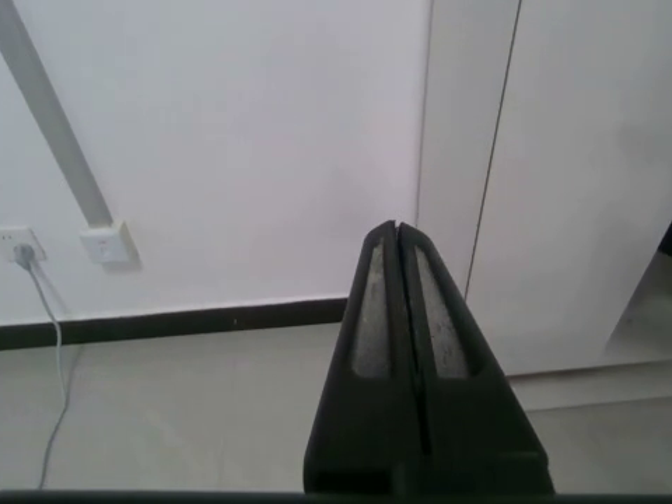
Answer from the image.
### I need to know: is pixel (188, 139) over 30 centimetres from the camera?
yes

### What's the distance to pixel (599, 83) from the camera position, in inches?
about 14.0 inches

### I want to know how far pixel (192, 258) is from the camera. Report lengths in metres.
about 0.714 metres

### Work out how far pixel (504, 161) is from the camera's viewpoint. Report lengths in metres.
about 0.390 metres

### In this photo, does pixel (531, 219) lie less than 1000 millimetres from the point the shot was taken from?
yes

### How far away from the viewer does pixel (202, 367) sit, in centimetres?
about 76.8 centimetres

